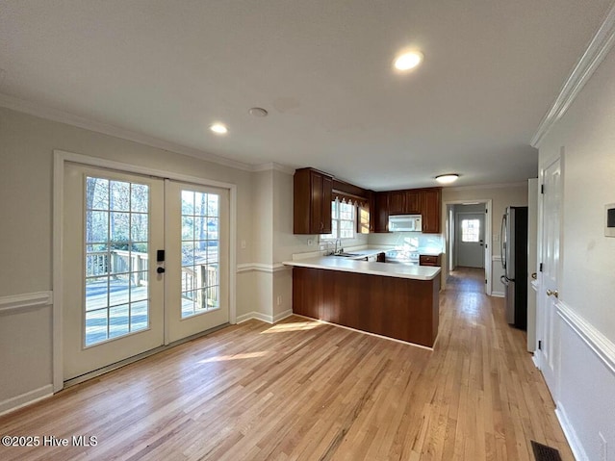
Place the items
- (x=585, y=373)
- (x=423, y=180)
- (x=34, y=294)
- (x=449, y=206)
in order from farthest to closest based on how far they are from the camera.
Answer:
(x=449, y=206)
(x=423, y=180)
(x=34, y=294)
(x=585, y=373)

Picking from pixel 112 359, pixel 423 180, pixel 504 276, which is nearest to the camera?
pixel 112 359

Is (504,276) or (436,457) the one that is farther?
(504,276)

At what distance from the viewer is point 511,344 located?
312 centimetres

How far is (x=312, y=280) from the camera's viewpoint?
4029mm

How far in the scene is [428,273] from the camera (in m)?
3.01

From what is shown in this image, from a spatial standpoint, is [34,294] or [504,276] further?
[504,276]

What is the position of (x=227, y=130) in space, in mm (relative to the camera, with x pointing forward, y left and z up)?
(2538, 786, 983)

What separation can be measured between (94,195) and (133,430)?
6.58 ft

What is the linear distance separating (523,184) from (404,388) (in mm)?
5034

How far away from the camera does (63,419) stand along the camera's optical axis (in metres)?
1.88

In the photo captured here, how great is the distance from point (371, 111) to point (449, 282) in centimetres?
608

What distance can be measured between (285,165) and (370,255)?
8.95 feet

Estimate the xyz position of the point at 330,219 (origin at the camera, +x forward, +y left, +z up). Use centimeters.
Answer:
(454, -41, 18)

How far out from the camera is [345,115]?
2.19 meters

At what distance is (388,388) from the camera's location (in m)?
2.26

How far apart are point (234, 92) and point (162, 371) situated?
2.61 metres

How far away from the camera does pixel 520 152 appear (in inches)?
125

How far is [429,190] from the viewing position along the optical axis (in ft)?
19.4

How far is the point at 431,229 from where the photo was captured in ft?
19.3

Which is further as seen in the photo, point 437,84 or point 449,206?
point 449,206

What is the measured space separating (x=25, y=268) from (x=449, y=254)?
26.5ft

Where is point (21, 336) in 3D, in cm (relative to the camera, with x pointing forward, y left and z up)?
(201, 224, -83)
